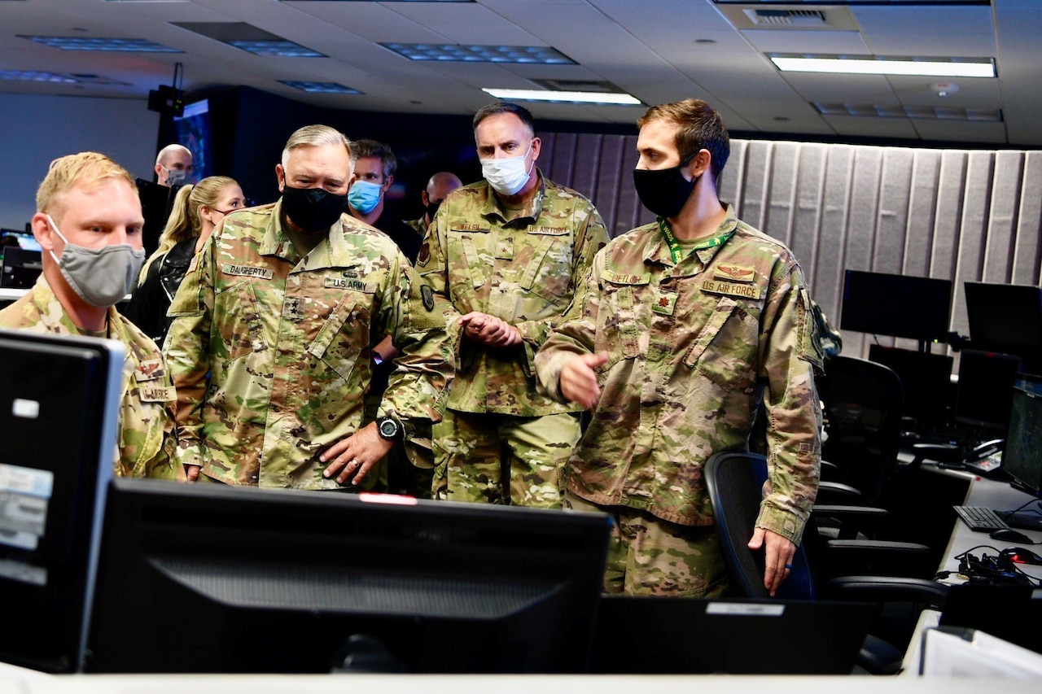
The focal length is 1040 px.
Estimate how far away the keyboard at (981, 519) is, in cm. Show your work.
Edge pixels: (953, 507), (1009, 527)
Real size ≈ 20.1 cm
Size in pixels = √((1009 - 953)² + (527 - 507)²) = 59 px
Depth = focal length · real size / size in pixels = 1040 · 20.1 / 59 = 354.3 cm
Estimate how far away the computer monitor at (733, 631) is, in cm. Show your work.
Edge pixels: (594, 636), (863, 642)
Real size ≈ 29.2 cm
Size in pixels = √((863 - 594)² + (642 - 636)²) = 269 px
Depth = focal length · real size / size in pixels = 1040 · 29.2 / 269 = 112.9 cm
